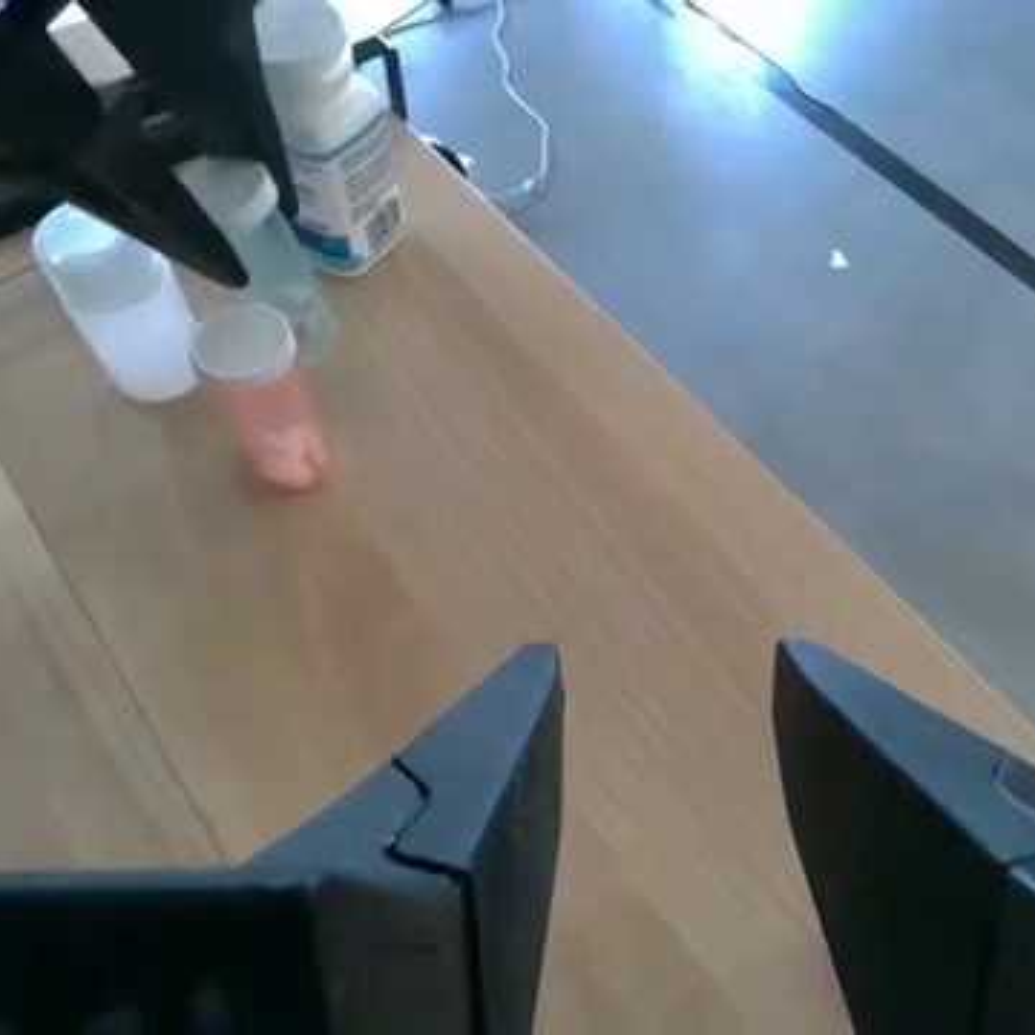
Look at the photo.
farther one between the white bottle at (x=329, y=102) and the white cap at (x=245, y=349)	The white bottle
